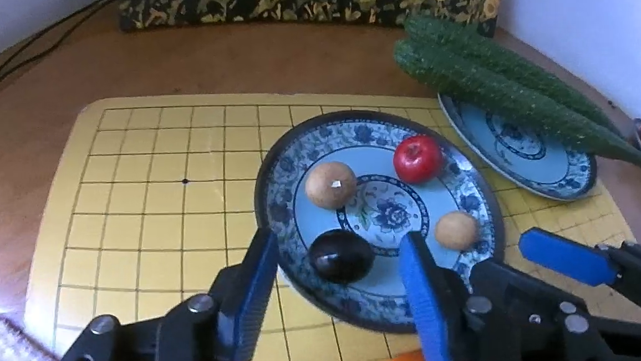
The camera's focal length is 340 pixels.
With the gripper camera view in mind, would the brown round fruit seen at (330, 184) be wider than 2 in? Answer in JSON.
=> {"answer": false}
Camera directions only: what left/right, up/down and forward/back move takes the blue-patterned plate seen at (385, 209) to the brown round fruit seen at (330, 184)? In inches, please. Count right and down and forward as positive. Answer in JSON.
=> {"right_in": -1.3, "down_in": -0.7, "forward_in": -0.9}
